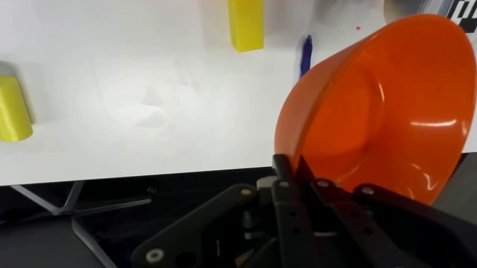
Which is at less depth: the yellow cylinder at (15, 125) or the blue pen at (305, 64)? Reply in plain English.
The yellow cylinder is in front.

